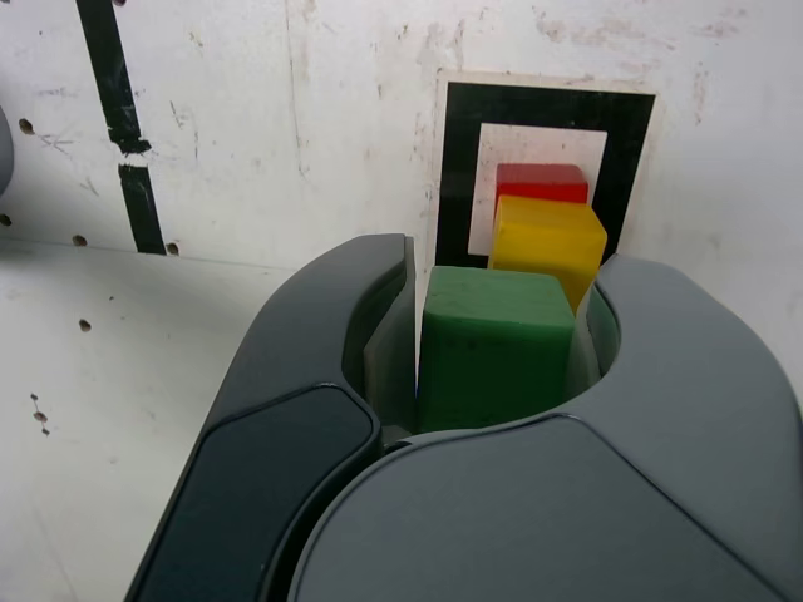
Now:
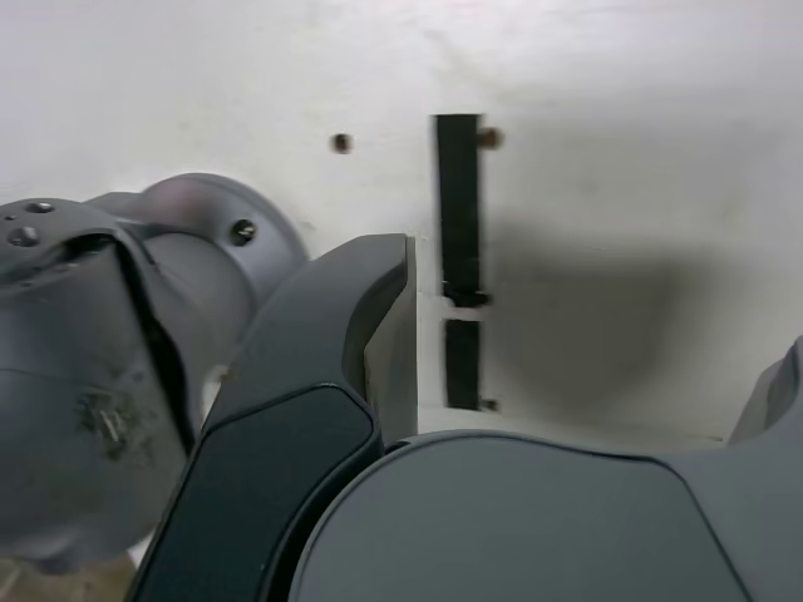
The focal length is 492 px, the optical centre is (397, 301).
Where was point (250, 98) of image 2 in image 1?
out of view
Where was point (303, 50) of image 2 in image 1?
out of view
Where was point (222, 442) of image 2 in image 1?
on the gripper
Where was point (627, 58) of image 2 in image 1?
out of view
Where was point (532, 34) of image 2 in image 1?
out of view
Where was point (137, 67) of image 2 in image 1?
out of view
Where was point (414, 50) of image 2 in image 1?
out of view
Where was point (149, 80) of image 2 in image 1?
out of view
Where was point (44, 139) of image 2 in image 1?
out of view
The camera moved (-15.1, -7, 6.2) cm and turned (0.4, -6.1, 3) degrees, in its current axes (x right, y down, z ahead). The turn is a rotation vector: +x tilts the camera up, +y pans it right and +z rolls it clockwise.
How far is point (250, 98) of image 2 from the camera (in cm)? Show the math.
In image 1: out of view, so can't triangulate
Depth ≈ 21.3 cm
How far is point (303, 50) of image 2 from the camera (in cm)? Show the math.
In image 1: out of view, so can't triangulate
Depth ≈ 19.9 cm
